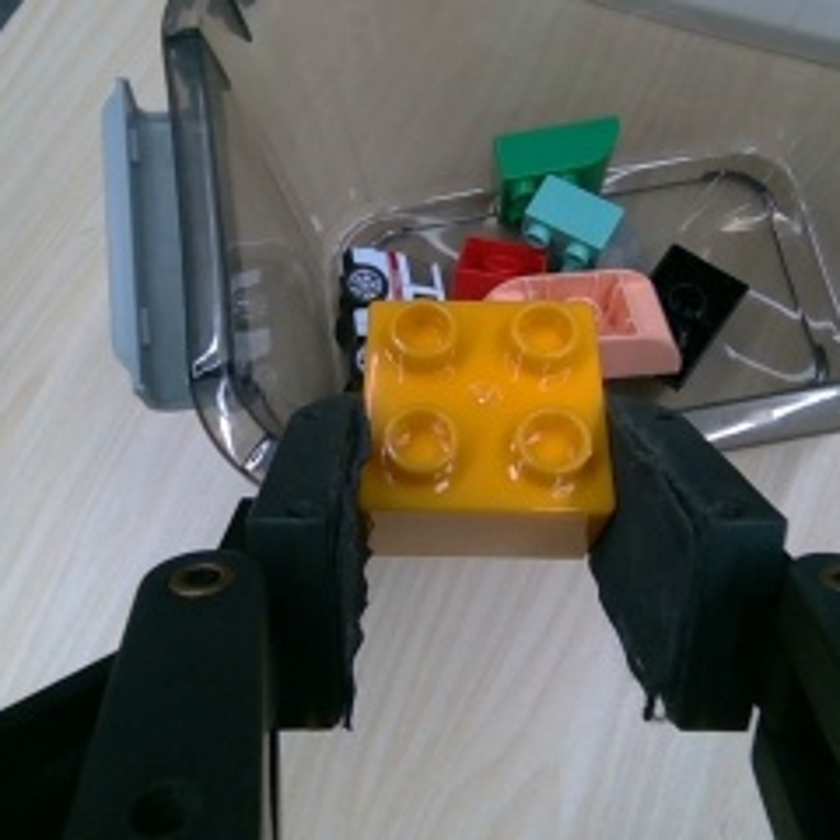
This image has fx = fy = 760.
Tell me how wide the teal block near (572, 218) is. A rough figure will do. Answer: Close to 3 centimetres.
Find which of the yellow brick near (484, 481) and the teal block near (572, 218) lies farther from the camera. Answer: The teal block is the farther one.
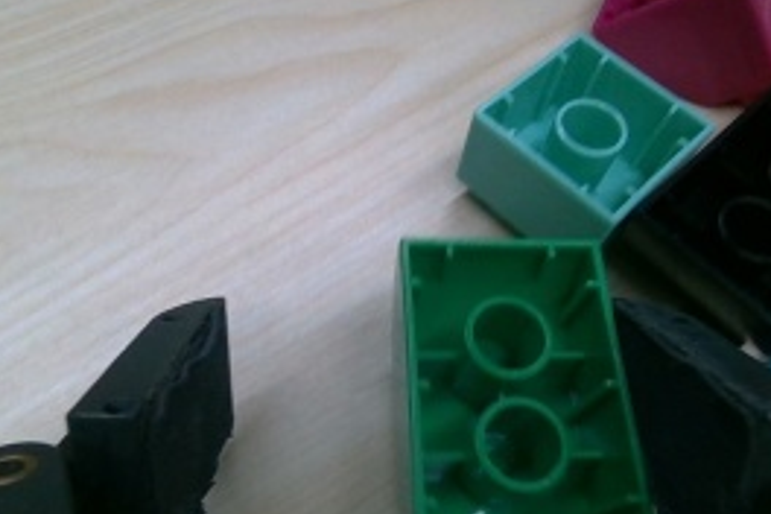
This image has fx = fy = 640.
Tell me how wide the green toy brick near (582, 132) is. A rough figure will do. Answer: Close to 4 centimetres.
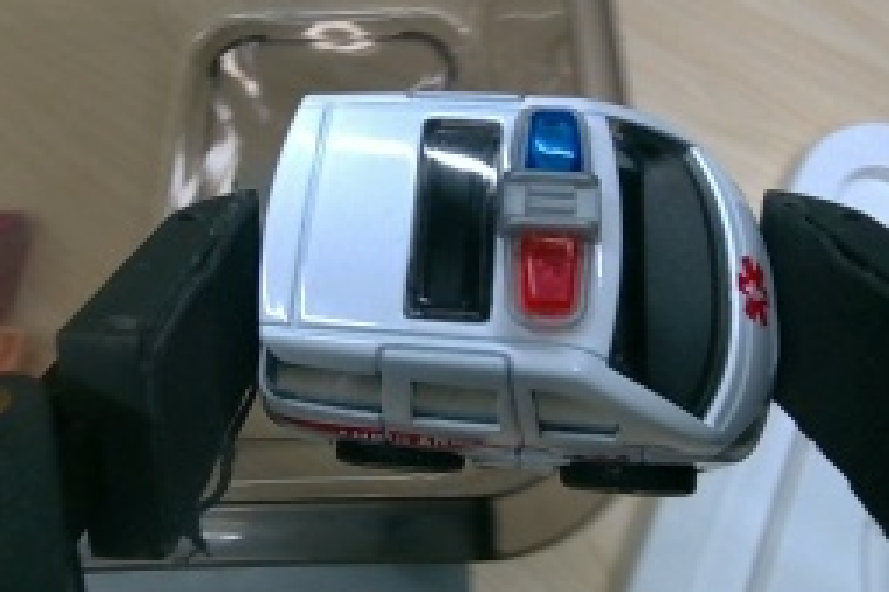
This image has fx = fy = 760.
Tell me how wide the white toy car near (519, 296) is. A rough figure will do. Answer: Close to 6 centimetres.
